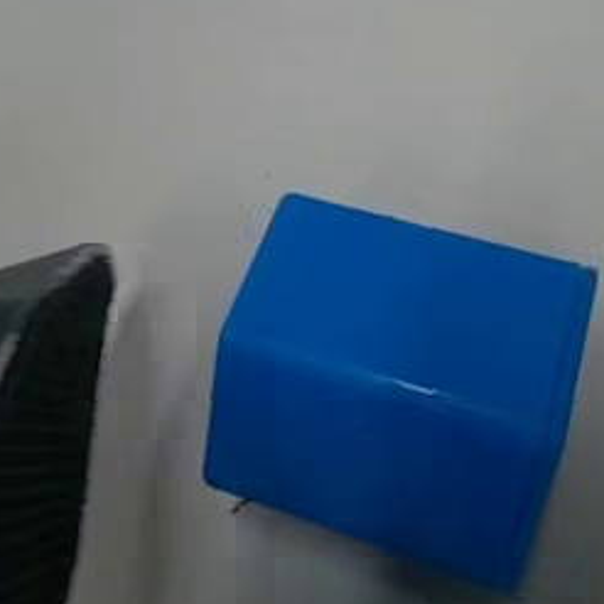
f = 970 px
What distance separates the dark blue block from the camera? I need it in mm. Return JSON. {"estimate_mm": 80}
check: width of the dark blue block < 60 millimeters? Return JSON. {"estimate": true}
